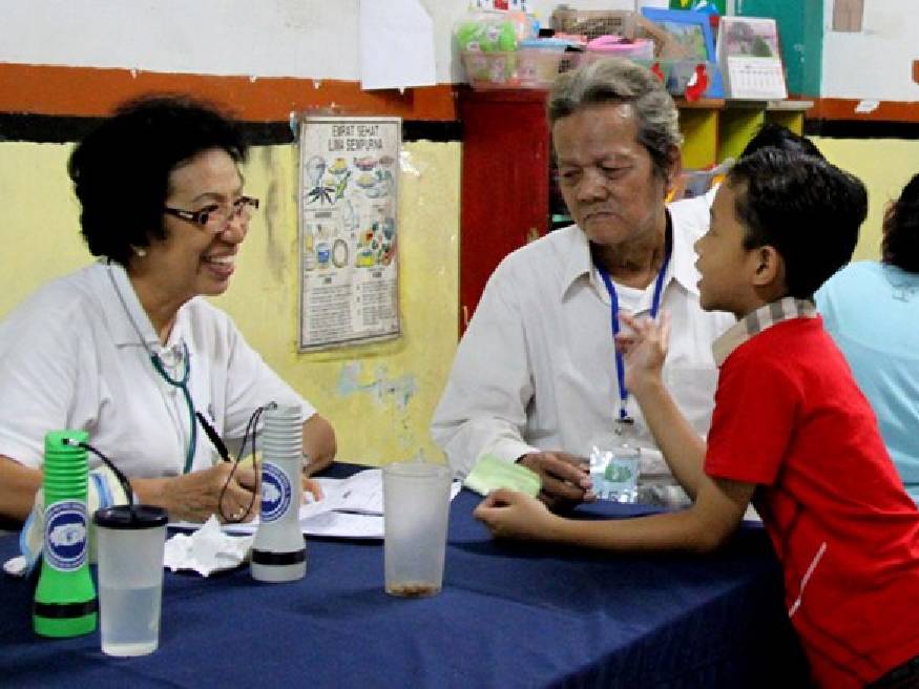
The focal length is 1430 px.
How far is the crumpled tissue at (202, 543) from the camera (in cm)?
195.4
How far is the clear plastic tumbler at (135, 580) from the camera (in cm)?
161.3
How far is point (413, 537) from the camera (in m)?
1.869
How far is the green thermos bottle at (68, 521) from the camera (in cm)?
167.2
